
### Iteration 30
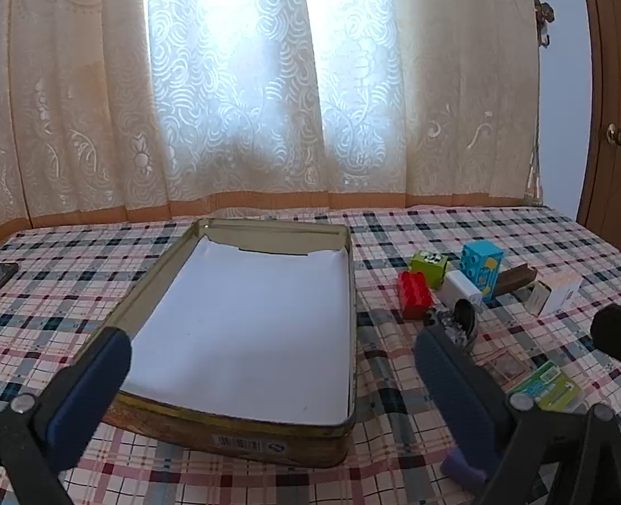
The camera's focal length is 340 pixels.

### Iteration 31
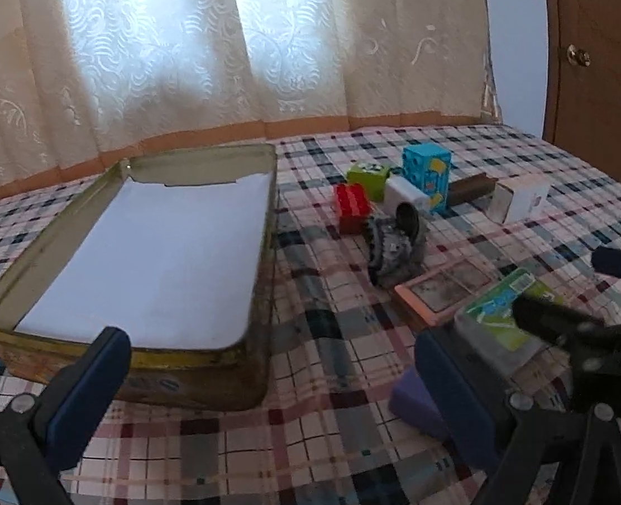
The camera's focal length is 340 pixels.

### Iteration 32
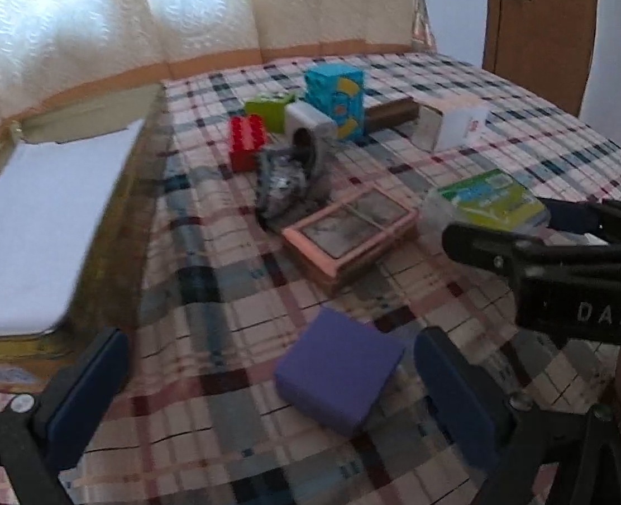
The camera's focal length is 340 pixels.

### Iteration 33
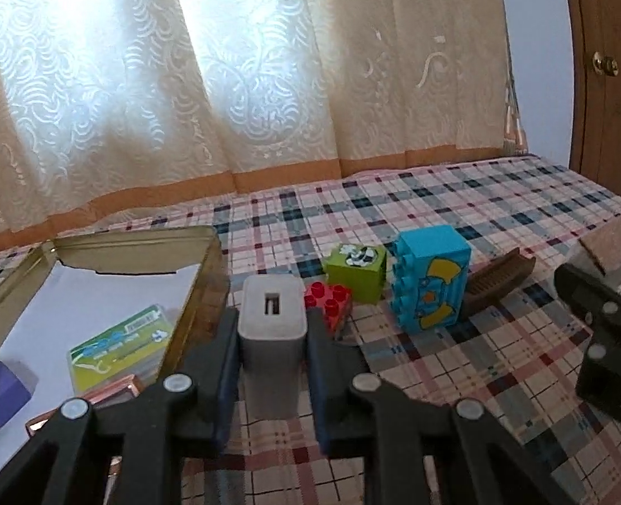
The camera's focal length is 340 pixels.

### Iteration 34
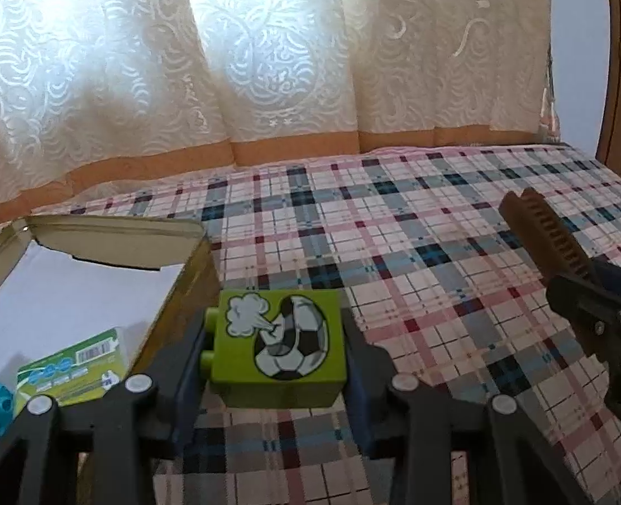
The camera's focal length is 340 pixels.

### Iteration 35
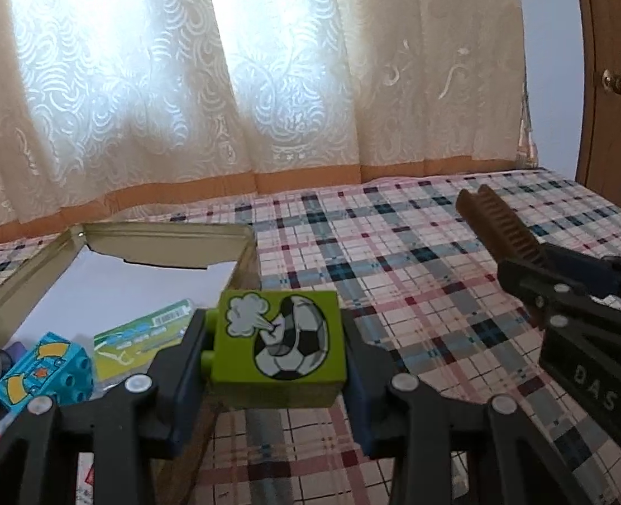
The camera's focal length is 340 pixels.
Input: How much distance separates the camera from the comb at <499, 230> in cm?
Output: 16.6 cm
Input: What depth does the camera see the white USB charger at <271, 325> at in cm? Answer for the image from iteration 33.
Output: 10.9 cm
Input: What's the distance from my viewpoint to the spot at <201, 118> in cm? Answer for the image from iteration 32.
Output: 33.0 cm
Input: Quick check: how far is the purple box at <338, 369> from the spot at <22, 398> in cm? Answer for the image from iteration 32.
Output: 10.3 cm
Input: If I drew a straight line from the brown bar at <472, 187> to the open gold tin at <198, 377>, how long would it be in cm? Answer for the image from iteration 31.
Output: 33.2 cm
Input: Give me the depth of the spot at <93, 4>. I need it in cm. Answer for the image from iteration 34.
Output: 22.3 cm
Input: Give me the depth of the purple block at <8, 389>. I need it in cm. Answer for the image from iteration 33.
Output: 14.7 cm
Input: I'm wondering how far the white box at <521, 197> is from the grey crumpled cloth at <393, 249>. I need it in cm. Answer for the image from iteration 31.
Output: 16.8 cm
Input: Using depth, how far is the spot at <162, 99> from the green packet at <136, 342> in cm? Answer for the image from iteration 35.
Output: 30.6 cm
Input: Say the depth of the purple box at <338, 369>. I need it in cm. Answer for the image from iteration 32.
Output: 12.0 cm
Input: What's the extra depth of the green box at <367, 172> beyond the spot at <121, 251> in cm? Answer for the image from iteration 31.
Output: 6.5 cm
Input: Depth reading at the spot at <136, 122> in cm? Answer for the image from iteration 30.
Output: 46.5 cm
